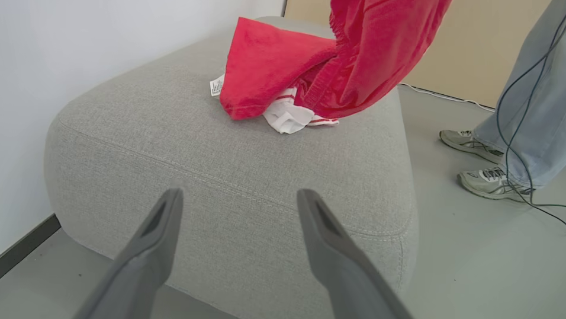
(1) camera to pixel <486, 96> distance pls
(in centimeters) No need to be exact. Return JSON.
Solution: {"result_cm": 174}
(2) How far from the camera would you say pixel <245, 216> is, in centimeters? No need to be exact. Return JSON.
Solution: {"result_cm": 32}
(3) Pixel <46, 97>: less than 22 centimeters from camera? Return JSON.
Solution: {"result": false}
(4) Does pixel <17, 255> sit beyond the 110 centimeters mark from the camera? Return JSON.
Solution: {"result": false}
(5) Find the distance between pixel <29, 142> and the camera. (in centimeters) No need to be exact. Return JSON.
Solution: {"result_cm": 44}
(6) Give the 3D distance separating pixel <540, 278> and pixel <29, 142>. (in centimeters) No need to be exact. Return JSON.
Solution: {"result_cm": 120}
